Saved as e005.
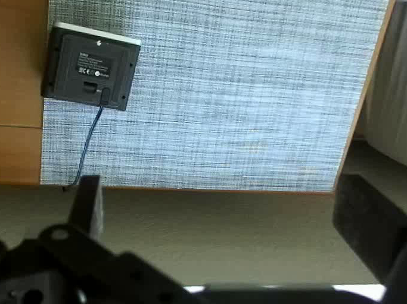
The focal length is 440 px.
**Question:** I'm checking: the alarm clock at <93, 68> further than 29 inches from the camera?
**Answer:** no

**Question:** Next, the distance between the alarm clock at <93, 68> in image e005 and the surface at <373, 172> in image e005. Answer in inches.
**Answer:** 26.2

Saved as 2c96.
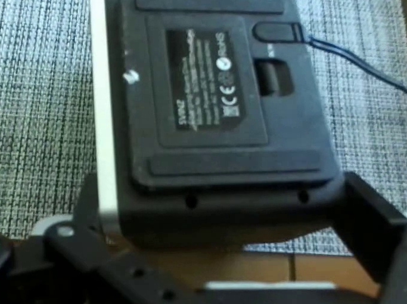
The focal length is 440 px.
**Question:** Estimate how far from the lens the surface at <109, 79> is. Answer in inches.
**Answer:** 5.8

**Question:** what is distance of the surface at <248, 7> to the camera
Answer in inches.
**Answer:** 6.6

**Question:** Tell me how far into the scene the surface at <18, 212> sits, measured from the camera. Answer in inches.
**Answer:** 7.2

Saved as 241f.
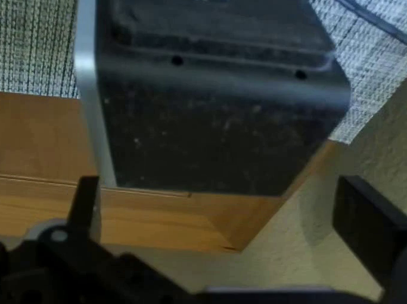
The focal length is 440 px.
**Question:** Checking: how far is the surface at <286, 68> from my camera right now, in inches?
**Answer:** 5.8

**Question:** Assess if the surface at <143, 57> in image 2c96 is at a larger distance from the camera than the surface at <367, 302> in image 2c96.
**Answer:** yes

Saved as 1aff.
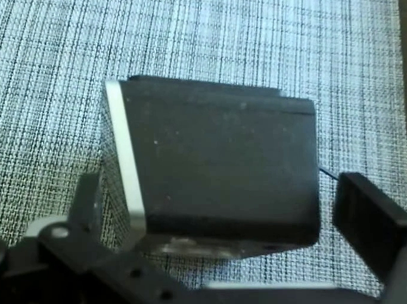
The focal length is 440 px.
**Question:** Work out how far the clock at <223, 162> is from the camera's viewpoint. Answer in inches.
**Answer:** 6.5

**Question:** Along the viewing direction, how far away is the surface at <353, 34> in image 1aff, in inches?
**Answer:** 12.5

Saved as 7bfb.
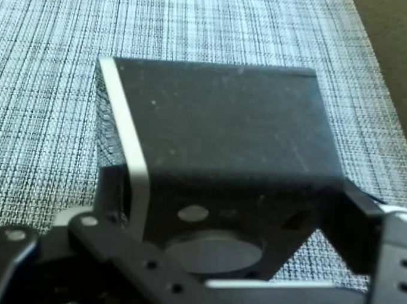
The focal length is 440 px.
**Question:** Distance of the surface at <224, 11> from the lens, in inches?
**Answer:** 13.7

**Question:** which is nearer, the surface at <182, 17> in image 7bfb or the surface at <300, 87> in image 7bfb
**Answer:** surface at <300, 87> in image 7bfb

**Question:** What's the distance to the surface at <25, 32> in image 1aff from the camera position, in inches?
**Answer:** 10.2

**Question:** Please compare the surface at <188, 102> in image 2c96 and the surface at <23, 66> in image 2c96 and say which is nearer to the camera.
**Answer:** surface at <188, 102> in image 2c96

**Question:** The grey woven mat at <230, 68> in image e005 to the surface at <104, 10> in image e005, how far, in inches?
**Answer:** 7.2

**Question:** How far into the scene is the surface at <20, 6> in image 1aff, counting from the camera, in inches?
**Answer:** 10.4

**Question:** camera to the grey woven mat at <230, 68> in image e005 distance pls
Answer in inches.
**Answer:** 23.1

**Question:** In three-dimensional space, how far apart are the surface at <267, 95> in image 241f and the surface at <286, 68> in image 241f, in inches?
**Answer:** 0.5

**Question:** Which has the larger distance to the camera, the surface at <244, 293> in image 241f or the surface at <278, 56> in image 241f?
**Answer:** surface at <278, 56> in image 241f

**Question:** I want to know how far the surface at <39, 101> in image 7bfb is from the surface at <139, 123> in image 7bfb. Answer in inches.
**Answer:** 5.7

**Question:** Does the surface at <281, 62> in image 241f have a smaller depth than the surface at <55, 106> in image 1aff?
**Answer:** yes

